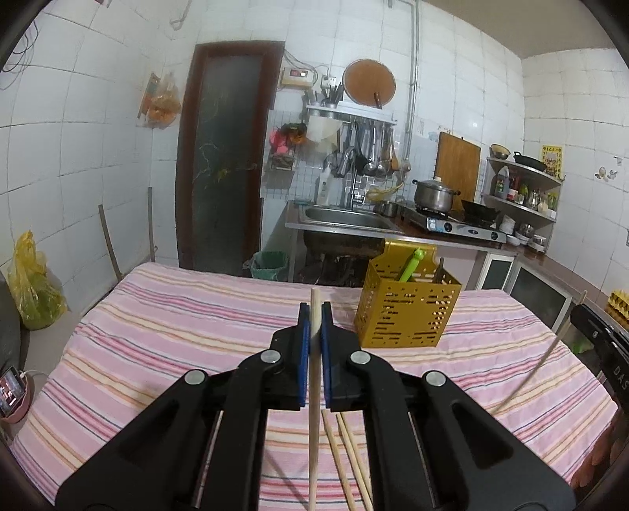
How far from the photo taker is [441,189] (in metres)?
1.22

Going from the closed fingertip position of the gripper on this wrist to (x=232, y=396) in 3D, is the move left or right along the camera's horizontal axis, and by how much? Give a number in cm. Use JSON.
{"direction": "left", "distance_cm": 2.1}

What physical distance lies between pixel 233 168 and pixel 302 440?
1.60 meters

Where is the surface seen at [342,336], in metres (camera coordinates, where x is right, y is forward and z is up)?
(0.010, 0.085, -0.031)

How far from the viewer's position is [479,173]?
5.308ft

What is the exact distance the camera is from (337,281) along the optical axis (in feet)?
4.93

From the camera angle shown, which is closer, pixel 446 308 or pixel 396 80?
pixel 446 308

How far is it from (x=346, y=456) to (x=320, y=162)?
5.034 feet

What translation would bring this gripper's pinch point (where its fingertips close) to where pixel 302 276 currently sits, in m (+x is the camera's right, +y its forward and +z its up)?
(-0.084, 1.458, -0.134)

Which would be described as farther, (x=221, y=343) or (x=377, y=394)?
(x=221, y=343)

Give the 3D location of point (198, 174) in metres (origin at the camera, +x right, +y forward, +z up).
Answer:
(-0.814, 1.499, 0.534)

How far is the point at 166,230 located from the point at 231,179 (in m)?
0.66

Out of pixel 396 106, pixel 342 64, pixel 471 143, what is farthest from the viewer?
pixel 471 143

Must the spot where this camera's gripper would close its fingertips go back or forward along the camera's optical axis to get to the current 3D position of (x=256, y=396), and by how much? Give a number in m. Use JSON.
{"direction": "back", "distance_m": 0.076}

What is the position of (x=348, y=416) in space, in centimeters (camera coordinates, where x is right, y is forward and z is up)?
(4.2, 24.6, -20.3)

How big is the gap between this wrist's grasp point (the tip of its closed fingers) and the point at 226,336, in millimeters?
275

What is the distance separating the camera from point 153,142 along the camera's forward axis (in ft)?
4.42

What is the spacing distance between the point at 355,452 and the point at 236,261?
1.68 metres

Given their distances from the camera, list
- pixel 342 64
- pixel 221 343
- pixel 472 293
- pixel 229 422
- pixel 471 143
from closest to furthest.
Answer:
pixel 229 422, pixel 221 343, pixel 472 293, pixel 342 64, pixel 471 143

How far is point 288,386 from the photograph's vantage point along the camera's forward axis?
0.205 ft

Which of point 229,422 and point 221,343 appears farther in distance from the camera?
point 221,343

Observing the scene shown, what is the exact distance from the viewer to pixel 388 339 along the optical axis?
0.37 meters

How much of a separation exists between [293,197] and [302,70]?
0.87m

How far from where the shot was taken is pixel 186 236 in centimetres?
164.0

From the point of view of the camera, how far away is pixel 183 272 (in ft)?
1.64

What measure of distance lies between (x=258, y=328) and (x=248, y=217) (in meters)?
1.34

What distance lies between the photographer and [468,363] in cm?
32.9
